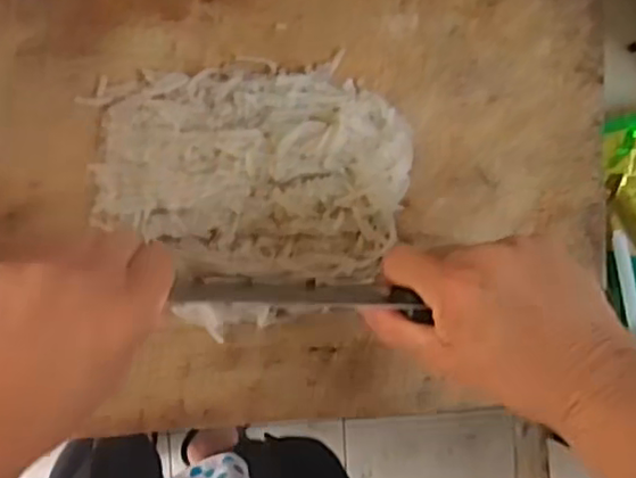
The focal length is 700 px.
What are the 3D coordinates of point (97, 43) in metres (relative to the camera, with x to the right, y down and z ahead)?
(-0.130, -0.116, 0.398)

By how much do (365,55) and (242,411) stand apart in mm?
228

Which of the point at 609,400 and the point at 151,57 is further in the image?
the point at 151,57

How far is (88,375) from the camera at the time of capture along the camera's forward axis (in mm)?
288

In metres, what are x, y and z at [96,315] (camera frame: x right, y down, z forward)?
(-0.096, 0.033, 0.290)

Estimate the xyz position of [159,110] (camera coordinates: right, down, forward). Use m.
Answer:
(-0.093, -0.075, 0.399)

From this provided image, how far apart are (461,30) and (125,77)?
0.208 meters

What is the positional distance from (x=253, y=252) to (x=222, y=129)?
0.241ft

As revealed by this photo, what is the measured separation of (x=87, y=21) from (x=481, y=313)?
0.272 m

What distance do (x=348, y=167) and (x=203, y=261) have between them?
0.103 meters

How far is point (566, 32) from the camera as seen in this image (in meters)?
0.465

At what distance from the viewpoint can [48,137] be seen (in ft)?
1.306

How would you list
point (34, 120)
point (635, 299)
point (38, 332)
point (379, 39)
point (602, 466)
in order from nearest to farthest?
point (38, 332), point (602, 466), point (34, 120), point (379, 39), point (635, 299)

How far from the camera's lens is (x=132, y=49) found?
1.321 ft

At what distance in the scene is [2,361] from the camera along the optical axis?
0.279 m

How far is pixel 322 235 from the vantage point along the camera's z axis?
41.9 centimetres

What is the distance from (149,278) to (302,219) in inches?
4.84

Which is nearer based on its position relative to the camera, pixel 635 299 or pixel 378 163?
pixel 378 163

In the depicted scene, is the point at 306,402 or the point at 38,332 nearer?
the point at 38,332

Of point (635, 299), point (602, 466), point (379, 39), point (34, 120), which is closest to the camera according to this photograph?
point (602, 466)

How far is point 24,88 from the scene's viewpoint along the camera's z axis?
39.1 cm

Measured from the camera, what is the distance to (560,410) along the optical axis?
0.336 metres

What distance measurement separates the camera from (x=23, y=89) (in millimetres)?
390
